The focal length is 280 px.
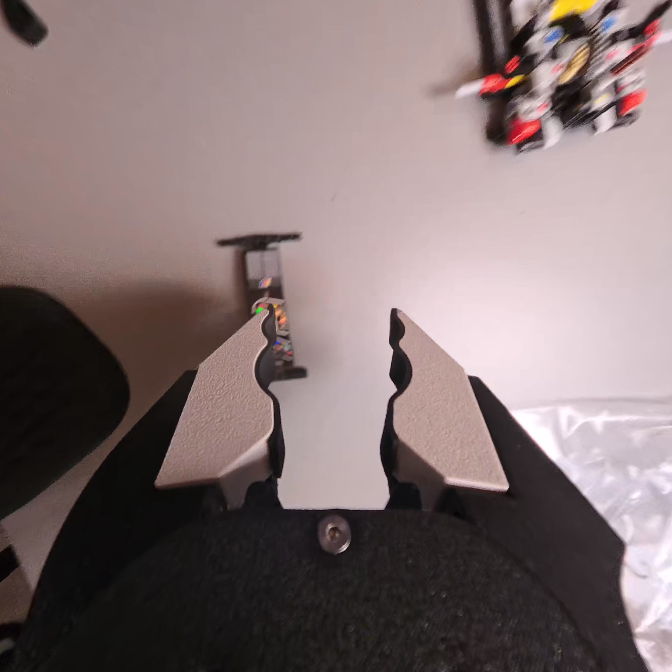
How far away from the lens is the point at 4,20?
171 mm

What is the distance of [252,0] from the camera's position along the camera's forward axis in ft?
0.57

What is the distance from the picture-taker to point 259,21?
6.93 inches

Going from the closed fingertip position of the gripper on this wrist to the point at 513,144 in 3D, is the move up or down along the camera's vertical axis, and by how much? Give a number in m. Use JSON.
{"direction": "up", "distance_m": 0.115}

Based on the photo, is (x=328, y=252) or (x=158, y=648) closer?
(x=158, y=648)

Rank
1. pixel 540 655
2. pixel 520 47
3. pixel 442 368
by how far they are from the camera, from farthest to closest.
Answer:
pixel 520 47
pixel 442 368
pixel 540 655

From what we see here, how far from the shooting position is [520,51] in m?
0.17

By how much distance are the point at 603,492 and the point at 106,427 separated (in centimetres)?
36.7

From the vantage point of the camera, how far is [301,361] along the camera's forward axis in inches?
8.24

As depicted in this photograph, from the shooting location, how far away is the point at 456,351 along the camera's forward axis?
211 mm

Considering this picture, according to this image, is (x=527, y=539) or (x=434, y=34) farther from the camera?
(x=434, y=34)

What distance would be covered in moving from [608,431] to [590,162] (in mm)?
194

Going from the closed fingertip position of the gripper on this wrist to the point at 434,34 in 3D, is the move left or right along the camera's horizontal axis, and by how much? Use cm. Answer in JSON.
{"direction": "right", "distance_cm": 6.3}

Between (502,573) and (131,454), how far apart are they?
0.08 m

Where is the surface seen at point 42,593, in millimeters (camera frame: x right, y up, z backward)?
(-48, -42, -46)

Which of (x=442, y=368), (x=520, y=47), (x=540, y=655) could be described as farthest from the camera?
(x=520, y=47)

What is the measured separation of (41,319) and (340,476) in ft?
0.77

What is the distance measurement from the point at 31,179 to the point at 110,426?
0.567 feet

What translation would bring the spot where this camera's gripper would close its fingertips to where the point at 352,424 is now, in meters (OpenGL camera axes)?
(0.013, -0.083, -0.065)

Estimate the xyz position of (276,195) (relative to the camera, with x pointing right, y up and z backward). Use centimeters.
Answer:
(-4.0, 9.6, -19.1)

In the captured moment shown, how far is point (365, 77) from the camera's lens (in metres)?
0.18

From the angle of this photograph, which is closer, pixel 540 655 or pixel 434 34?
pixel 540 655

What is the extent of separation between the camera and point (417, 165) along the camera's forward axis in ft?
0.63

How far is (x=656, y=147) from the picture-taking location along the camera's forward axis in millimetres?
193

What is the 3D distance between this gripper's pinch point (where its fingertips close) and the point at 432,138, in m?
0.14

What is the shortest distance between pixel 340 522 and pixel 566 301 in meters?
0.24

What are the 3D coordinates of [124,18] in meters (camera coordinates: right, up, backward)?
(-0.130, 0.195, -0.173)
